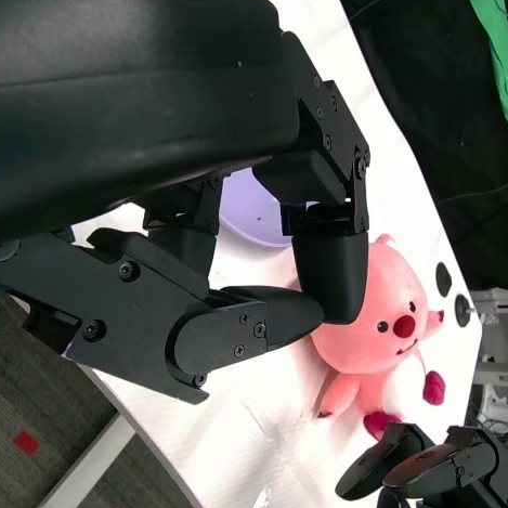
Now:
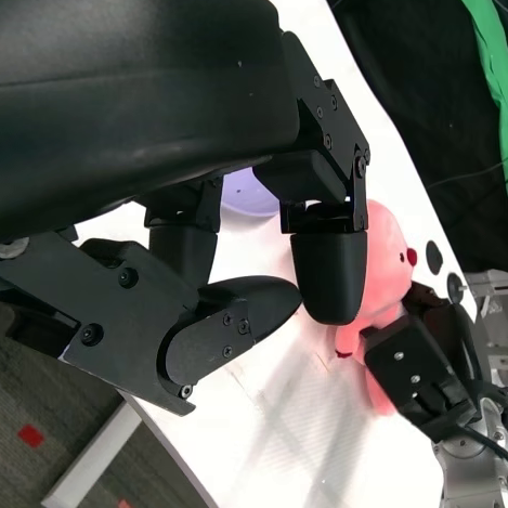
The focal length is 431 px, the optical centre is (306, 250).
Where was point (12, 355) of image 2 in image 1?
[10, 360]
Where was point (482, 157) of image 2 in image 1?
[492, 176]
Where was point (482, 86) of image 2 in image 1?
[496, 106]
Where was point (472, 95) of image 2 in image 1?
[485, 115]
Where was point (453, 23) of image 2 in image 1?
[469, 42]
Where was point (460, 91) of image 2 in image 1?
[473, 110]
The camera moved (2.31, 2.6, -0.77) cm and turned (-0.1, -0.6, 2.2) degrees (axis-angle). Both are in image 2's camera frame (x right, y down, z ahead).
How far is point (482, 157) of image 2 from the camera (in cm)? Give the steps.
Match in image 1: (492, 176)
Lens distortion: small
Corrected for the turn = (492, 176) rotated by (0.1, 0.6, -2.2) degrees = (494, 168)
Parallax in x = 494 - 482 = 12 px
Pixels from centre = 494 - 306 = 188 px
Depth = (focal length * move right - pixels from centre * move ahead) / parallax = (431 * 2.31 - 188 * (-0.77)) / 12 = (995.61 - (-144.76)) / 12 = 1140.37 / 12 = 95.0 cm
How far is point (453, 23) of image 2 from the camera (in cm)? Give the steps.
Match in image 1: (469, 42)
Lens distortion: small
Corrected for the turn = (469, 42) rotated by (0.1, 0.6, -2.2) degrees = (466, 34)
Parallax in x = 466 - 453 = 13 px
Pixels from centre = 466 - 306 = 160 px
Depth = (focal length * move right - pixels from centre * move ahead) / parallax = (431 * 2.31 - 160 * (-0.77)) / 13 = (995.61 - (-123.2)) / 13 = 1118.81 / 13 = 86.1 cm
